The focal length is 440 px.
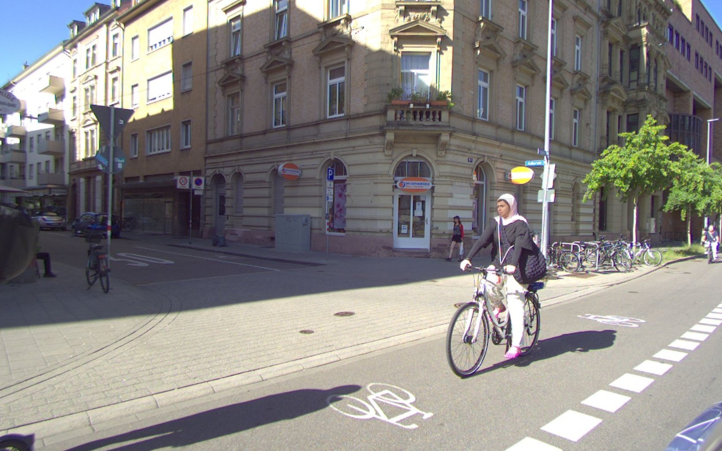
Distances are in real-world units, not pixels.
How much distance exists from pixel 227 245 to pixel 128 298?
12.1m

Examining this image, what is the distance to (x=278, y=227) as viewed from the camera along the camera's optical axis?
18.8 meters

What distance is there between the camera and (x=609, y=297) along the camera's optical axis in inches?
372

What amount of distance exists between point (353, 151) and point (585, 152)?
14410mm

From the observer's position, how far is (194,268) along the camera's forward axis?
491 inches

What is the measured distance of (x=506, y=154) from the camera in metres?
18.8

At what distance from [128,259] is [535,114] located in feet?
58.5

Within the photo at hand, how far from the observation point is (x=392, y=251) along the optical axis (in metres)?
16.2

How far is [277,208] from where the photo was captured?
20.4 metres

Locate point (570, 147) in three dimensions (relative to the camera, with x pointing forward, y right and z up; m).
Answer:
(23.09, 10.78, 3.89)

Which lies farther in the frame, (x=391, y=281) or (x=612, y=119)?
(x=612, y=119)

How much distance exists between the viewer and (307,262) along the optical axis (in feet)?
50.0

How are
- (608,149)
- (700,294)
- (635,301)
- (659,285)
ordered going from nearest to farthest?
(635,301) → (700,294) → (659,285) → (608,149)

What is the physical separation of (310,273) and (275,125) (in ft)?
33.8

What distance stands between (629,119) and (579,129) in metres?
6.34

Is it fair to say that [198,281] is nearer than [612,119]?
Yes

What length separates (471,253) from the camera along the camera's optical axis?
4.85 meters

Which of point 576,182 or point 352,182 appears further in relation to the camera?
point 576,182

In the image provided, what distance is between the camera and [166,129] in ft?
87.4

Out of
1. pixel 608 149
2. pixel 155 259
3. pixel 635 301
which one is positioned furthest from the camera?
pixel 608 149

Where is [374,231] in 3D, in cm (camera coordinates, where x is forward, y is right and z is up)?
(1644, 46, -20)

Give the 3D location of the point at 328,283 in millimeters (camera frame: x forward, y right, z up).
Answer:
(10250, -781, -1299)

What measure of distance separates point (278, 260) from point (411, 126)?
21.8ft
